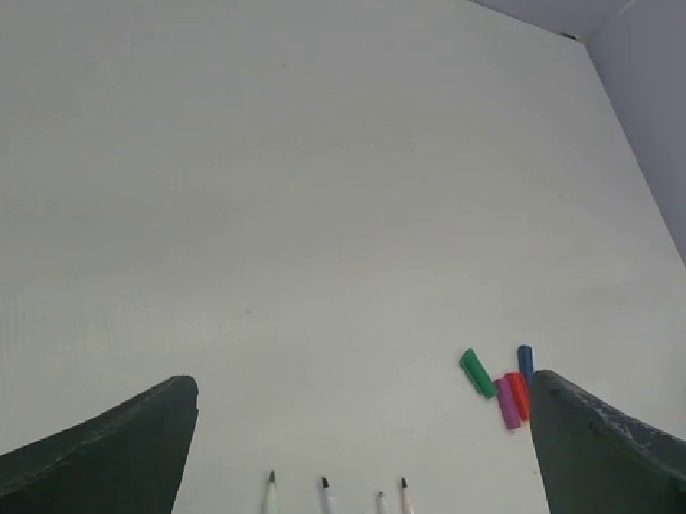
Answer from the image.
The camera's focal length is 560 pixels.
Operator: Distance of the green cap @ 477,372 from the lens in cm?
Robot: 43.7 cm.
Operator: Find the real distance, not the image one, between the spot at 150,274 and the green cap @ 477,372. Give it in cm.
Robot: 25.4 cm.
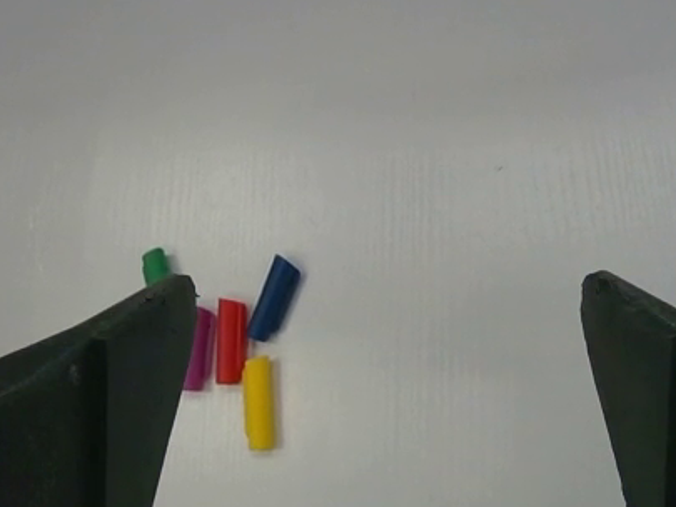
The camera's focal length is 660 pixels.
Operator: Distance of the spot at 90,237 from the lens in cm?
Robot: 36.6 cm.
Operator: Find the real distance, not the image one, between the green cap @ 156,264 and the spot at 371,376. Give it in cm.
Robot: 12.5 cm.
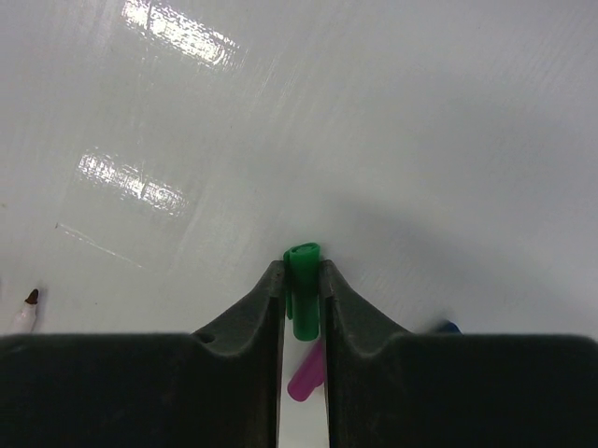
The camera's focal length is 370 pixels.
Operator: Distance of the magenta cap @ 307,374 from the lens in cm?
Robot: 16.0 cm.
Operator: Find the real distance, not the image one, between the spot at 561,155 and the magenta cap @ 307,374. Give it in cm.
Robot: 13.1 cm.
